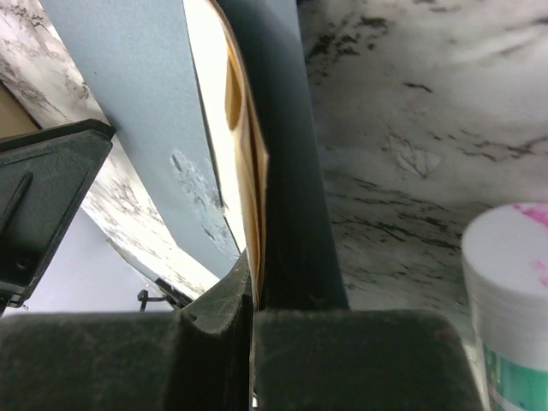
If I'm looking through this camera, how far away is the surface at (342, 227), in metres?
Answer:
The camera is 0.102 m from the surface at (342, 227).
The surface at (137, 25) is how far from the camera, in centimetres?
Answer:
It's roughly 9.6 cm from the lens.
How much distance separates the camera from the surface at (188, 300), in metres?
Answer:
0.504 m from the camera.
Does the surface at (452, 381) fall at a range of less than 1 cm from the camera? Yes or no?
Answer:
no
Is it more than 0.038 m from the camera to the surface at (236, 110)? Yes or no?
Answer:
yes
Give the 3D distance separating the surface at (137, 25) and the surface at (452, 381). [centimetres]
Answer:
About 11.1 cm apart.
